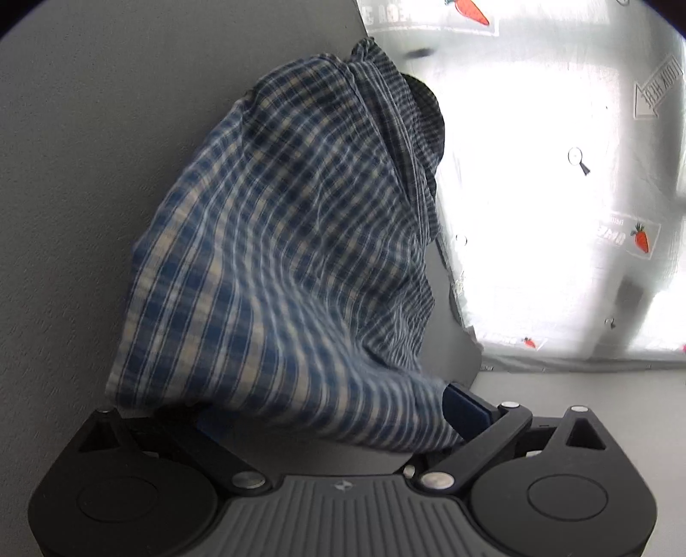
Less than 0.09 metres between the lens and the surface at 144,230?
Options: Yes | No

No

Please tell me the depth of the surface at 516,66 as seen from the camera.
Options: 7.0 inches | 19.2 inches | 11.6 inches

11.6 inches

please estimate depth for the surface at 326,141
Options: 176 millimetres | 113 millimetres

176 millimetres

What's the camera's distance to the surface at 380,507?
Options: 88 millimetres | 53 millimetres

53 millimetres

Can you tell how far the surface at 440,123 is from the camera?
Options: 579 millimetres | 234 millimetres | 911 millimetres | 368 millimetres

368 millimetres

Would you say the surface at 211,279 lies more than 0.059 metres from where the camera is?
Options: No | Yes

Yes

